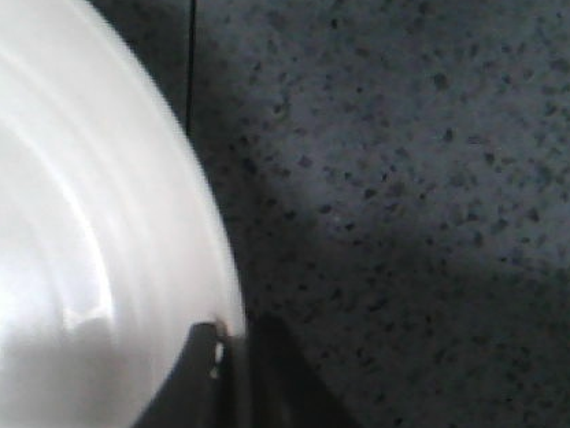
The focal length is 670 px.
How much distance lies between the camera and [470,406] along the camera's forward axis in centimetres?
14.9

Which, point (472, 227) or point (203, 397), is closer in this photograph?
point (203, 397)

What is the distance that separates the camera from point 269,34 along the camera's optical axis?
14.4cm

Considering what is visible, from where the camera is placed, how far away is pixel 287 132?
145mm

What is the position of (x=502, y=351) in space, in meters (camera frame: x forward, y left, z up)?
(0.149, -0.046, -0.029)

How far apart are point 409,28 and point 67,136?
2.95 inches

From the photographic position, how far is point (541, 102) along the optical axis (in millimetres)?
147

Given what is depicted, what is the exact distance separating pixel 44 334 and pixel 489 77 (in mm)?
107

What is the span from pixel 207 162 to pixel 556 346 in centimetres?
8.3

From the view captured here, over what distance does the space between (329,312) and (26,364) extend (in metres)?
0.064

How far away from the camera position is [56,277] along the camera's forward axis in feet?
0.445

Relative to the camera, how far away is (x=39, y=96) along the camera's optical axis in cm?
13.0

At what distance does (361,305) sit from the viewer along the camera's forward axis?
0.147m

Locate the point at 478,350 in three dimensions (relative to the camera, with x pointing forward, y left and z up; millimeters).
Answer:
(148, -41, -29)

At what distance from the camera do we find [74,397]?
137 millimetres

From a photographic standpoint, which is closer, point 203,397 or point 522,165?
point 203,397

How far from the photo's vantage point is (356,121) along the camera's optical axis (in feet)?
0.477

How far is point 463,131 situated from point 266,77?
4.3 centimetres

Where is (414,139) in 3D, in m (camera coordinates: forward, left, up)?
(0.146, -0.028, 0.016)

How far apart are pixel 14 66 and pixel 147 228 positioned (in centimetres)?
4.1
